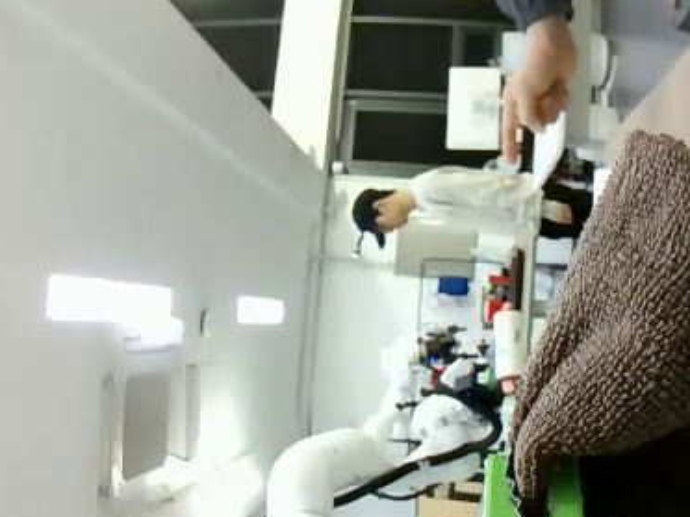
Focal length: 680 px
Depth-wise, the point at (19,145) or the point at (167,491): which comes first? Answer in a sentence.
Pretty sure it's the point at (19,145).
